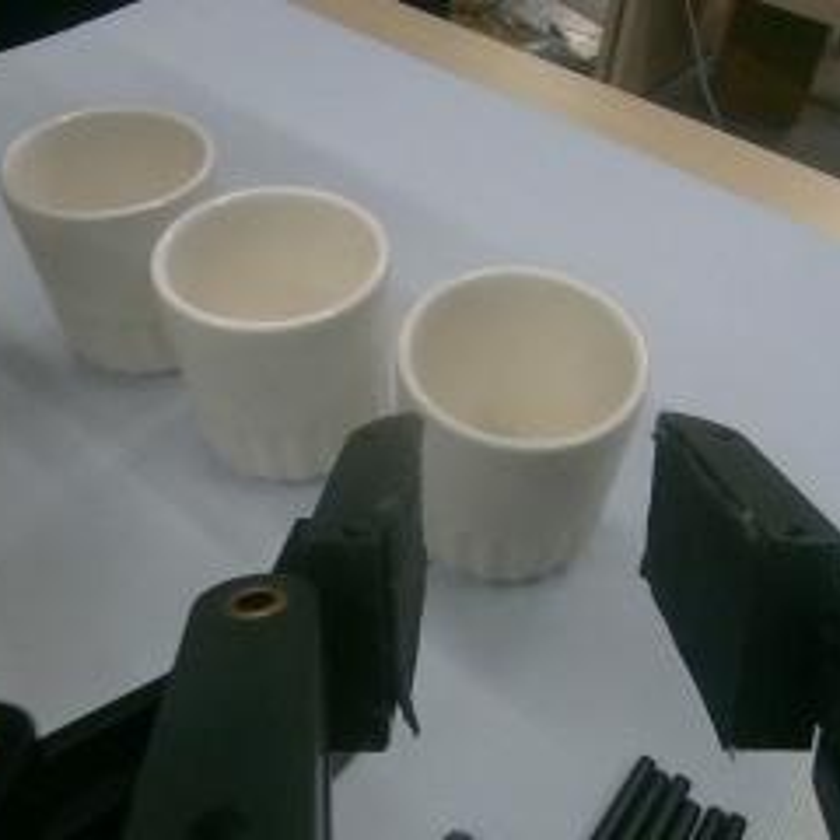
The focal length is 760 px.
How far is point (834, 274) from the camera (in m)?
0.325
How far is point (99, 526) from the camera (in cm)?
22.5
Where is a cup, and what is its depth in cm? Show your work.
Pixel: (523, 358)
Edges: (523, 267), (523, 579)
Apparent size = 579 - 267 = 312 px
Actual size ~ 8.6 cm
Distance = focal length * actual size / apparent size = 760 * 8.6 / 312 = 20.9 cm
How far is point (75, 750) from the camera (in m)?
0.062
